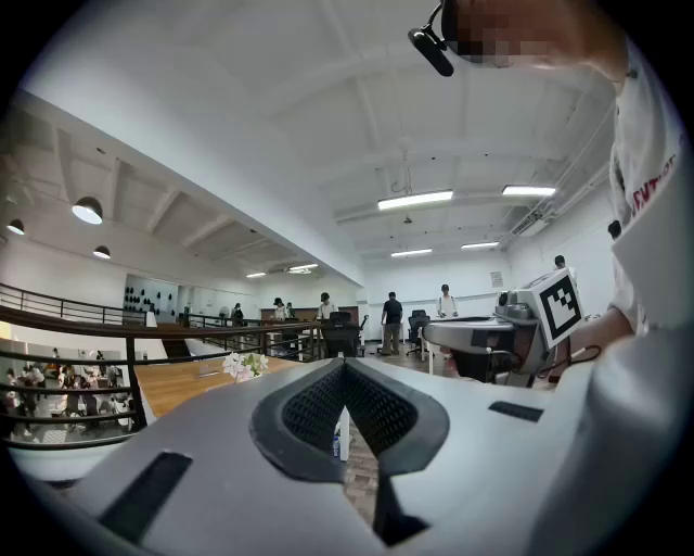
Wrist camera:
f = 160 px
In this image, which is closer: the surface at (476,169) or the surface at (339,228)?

The surface at (476,169).

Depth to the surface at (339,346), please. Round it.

214cm.

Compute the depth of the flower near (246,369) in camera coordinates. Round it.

60cm.

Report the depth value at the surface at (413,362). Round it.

325cm.

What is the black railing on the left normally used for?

Keeping people from falling

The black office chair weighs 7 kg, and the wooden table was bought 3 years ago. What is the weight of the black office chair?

7 kg

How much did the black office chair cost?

The photo can't show what the chair cost.

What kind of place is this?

A large indoor space with an upper level

